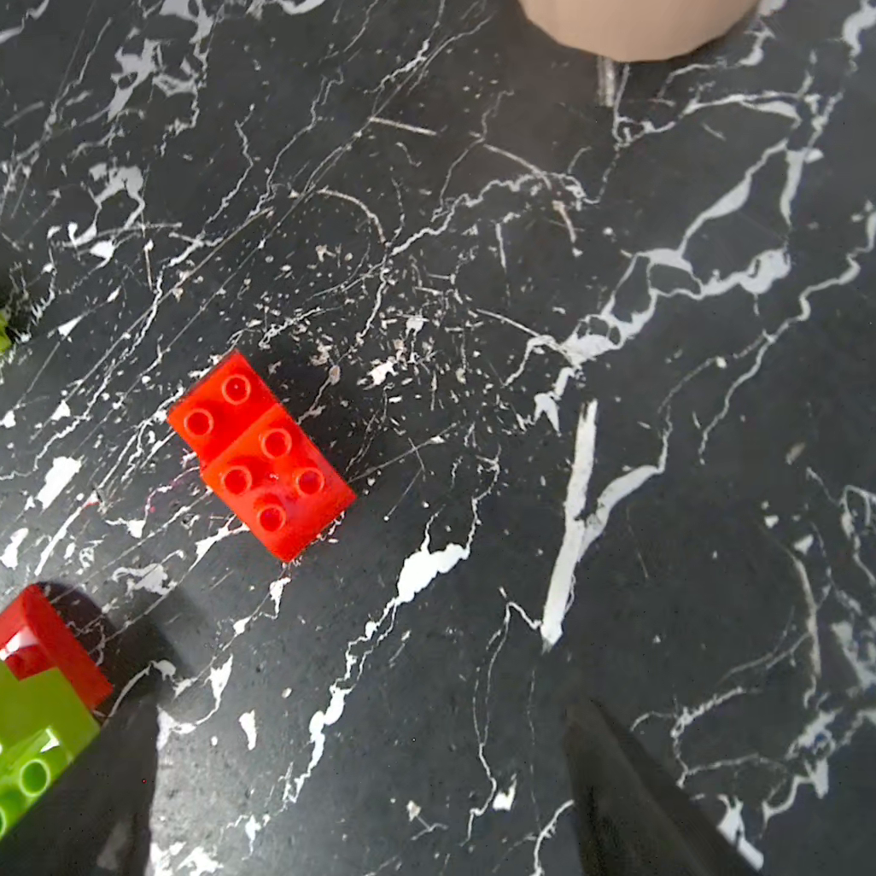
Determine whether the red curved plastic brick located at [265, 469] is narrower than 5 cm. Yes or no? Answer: yes
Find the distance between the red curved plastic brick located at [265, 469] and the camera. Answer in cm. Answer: 18.2
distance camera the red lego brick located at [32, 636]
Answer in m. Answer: 0.191
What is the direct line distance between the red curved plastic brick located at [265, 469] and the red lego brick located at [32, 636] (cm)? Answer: 9.6
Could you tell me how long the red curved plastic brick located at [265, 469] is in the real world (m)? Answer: 0.062
